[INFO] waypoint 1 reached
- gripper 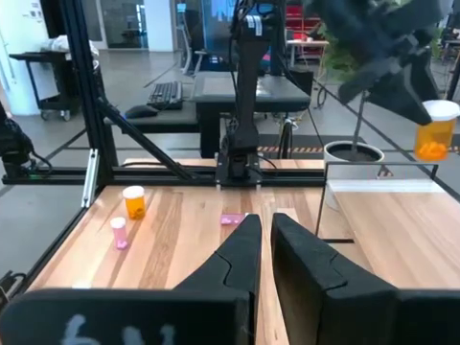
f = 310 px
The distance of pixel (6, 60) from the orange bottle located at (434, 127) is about 442.2 cm.
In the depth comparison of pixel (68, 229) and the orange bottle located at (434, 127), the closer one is the orange bottle located at (434, 127).
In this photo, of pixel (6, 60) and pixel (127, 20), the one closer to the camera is pixel (6, 60).
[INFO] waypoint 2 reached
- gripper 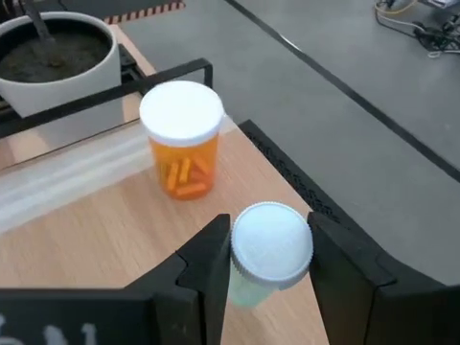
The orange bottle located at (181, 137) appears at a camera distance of 15.5 cm.
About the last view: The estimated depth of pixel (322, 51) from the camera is 208.9 cm.
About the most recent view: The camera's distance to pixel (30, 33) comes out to 32.5 cm.
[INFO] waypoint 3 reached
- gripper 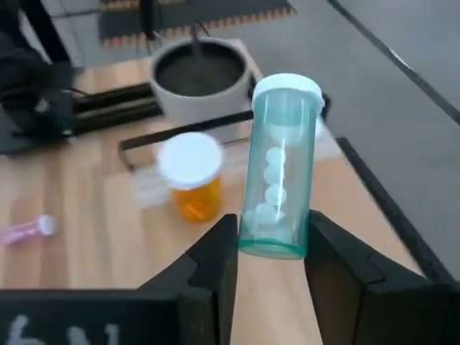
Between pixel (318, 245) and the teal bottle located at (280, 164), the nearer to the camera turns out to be pixel (318, 245).
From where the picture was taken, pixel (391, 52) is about 201.1 cm away.
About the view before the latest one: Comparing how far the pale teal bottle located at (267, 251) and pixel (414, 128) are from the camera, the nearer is the pale teal bottle located at (267, 251).
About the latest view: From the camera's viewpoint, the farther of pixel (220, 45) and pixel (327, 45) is pixel (327, 45).
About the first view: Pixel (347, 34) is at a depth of 37.6 cm.
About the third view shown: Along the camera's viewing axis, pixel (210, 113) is 37.3 cm out.
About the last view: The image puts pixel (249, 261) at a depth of 23.9 cm.
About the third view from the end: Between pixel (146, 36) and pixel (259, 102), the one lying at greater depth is pixel (146, 36).
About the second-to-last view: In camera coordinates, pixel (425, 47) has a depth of 223.0 cm.
